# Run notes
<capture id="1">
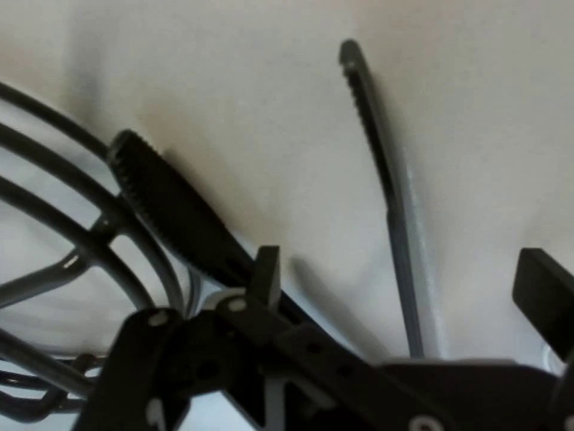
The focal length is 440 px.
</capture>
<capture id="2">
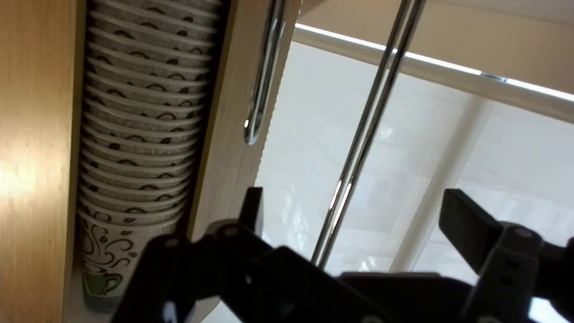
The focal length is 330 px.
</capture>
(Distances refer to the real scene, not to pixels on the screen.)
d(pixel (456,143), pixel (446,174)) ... 7 cm.
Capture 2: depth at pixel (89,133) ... 23 cm.
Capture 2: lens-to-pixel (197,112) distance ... 24 cm.
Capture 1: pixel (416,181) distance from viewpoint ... 14 cm.
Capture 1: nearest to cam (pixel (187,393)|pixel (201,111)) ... Pixel (187,393).
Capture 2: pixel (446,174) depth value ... 72 cm.
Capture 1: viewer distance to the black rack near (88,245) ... 14 cm.
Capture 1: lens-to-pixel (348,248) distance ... 17 cm.
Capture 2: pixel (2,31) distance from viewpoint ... 22 cm.
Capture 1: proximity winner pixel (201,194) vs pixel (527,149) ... Pixel (527,149).
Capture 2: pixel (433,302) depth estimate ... 9 cm.
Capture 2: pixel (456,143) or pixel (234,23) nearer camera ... Pixel (234,23).
